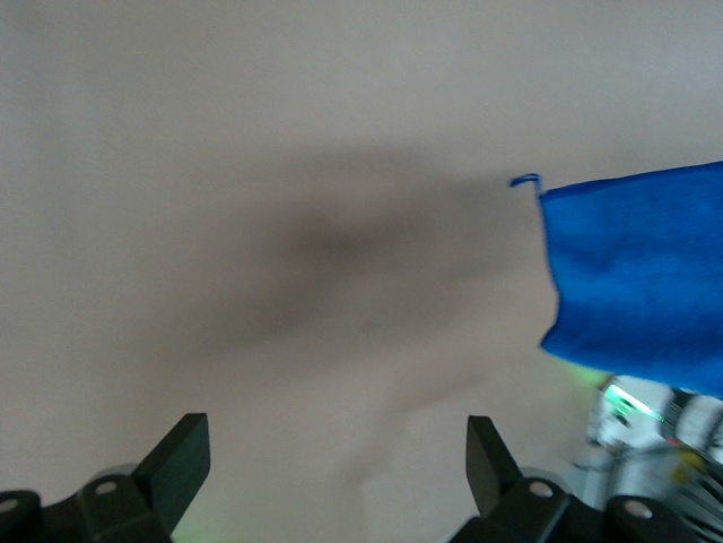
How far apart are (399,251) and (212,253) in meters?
0.253

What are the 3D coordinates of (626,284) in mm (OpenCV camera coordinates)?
(221, 7, 367)

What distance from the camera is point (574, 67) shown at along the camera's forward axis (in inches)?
26.28

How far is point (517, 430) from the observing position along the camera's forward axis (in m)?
0.890

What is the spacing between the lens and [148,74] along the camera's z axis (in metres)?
0.421

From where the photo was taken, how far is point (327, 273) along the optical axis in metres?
0.577

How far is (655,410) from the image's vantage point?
1.034 meters

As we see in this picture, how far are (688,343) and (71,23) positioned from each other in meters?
0.592

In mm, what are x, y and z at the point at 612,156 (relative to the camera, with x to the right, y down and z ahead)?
(440, -213, 772)

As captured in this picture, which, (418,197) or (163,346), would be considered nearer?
(163,346)

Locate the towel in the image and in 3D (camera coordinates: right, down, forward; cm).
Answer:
(637, 276), at (22.8, 0.0, 36.3)

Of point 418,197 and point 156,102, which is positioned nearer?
point 156,102

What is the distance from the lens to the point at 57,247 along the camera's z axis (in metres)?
0.429

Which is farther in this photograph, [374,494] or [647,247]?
[374,494]

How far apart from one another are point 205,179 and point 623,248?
1.354 feet

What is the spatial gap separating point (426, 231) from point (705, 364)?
0.365 metres

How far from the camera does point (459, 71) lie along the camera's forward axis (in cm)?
57.8

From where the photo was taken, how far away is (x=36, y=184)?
407mm
